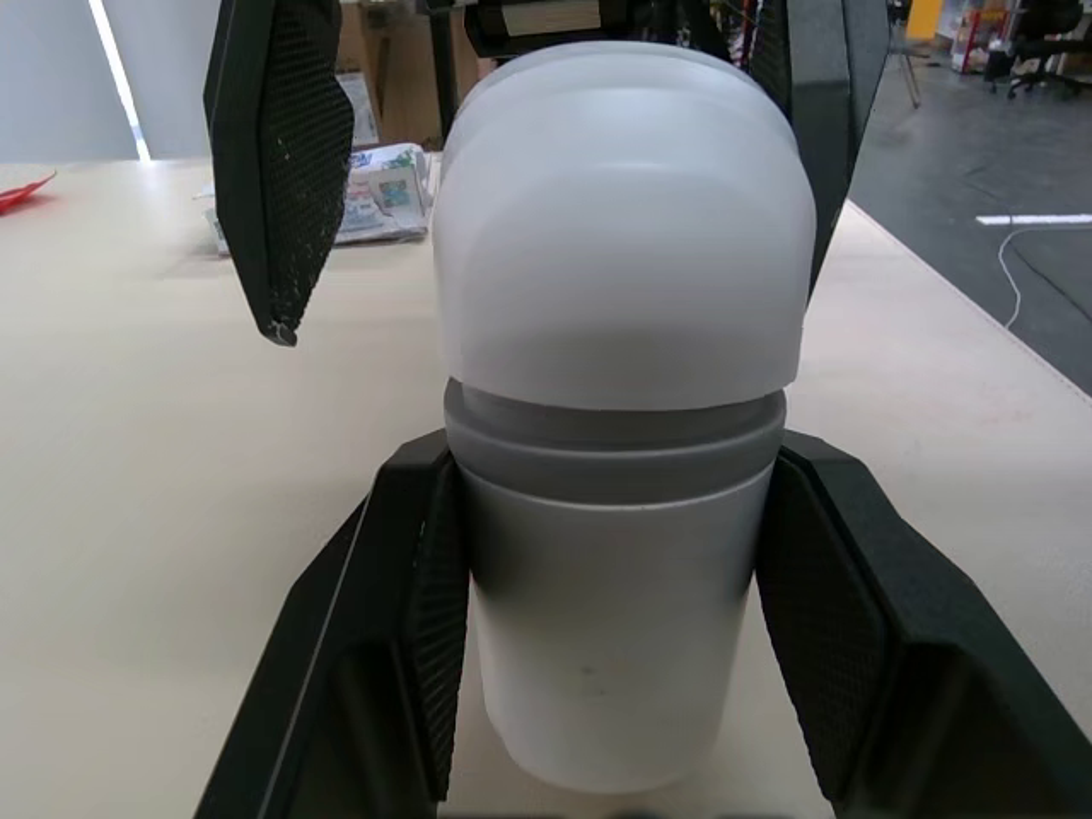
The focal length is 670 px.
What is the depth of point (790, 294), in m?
0.068
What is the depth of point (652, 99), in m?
0.067
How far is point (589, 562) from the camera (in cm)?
7.4
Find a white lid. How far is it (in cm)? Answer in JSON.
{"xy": [623, 222], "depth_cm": 6.2}
